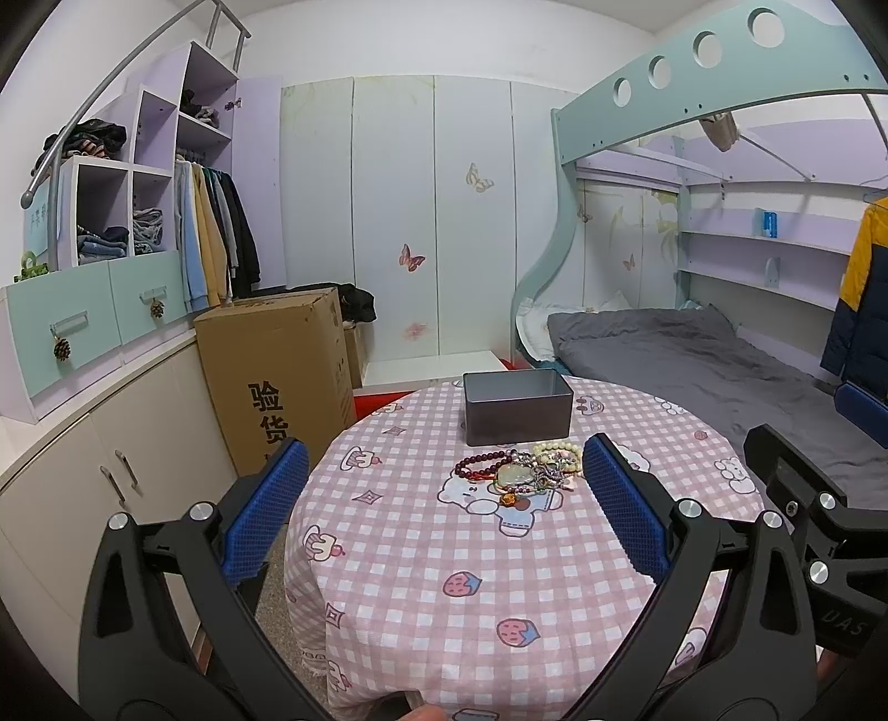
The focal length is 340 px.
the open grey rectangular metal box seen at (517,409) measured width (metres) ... 0.143
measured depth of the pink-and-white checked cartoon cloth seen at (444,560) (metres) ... 0.258
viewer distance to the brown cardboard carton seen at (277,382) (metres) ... 0.940
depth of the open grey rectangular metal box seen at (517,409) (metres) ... 0.421
